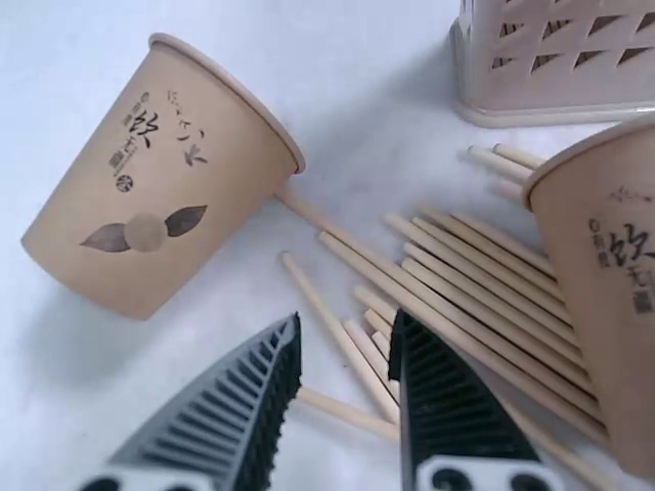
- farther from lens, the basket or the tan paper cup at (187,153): the basket
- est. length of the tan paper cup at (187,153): 77mm
